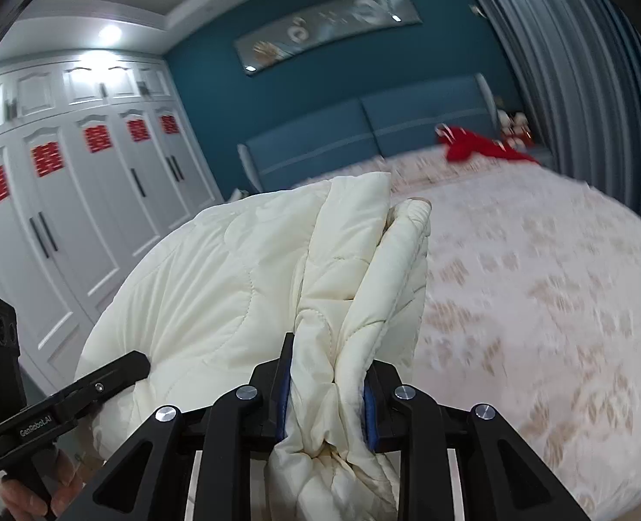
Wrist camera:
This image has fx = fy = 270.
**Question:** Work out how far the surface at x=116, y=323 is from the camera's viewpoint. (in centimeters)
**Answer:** 14.7 centimeters

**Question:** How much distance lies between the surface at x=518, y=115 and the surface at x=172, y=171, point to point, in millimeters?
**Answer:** 2771 millimeters

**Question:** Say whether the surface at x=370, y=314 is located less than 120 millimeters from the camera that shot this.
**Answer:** Yes

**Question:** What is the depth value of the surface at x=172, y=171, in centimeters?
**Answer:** 176.3 centimeters

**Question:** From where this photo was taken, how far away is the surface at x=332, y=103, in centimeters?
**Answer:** 177.1 centimeters

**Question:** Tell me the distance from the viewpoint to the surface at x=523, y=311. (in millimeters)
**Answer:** 423 millimeters

